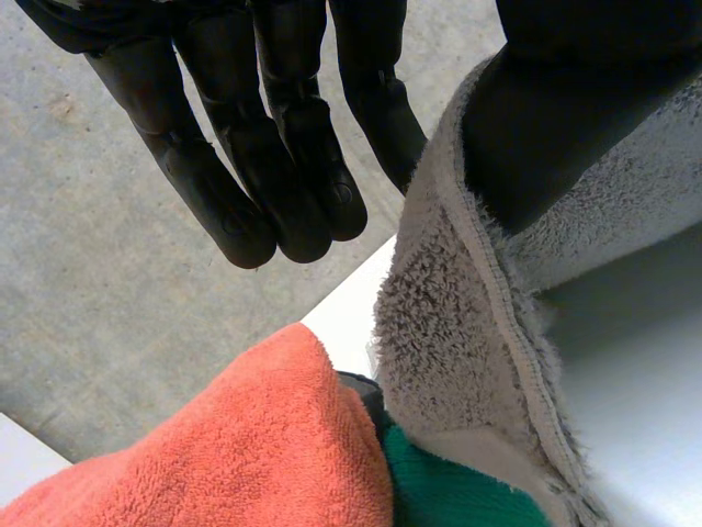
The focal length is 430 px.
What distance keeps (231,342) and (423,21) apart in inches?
21.67

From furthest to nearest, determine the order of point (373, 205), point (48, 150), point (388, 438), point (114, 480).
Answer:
1. point (373, 205)
2. point (48, 150)
3. point (388, 438)
4. point (114, 480)

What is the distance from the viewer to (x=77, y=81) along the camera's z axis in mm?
521

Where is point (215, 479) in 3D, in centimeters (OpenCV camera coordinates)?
(-5.8, 9.0, 18.2)

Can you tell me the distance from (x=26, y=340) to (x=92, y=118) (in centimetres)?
29.4

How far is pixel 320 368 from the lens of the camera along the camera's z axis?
21.2 cm

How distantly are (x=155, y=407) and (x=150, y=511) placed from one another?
0.478 meters

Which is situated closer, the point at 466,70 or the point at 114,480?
the point at 114,480

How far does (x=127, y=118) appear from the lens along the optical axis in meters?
0.542

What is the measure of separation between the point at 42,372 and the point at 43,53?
395mm

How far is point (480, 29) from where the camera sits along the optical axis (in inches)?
26.17

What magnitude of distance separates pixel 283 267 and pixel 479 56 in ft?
1.472

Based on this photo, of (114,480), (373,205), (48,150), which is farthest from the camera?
(373,205)

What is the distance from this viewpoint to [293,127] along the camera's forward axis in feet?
0.444

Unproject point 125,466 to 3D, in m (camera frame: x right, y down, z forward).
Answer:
(-0.101, 0.089, 0.191)

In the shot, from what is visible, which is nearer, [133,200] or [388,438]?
[388,438]

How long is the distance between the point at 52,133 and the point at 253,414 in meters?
0.509

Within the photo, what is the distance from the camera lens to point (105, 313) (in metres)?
0.565

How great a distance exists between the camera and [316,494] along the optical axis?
0.175 m

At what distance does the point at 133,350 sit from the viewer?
58.1 cm

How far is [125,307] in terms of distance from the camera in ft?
1.875

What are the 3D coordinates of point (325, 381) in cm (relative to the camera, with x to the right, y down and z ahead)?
(-1.3, 5.4, 20.5)

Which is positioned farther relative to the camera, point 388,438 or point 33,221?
point 33,221
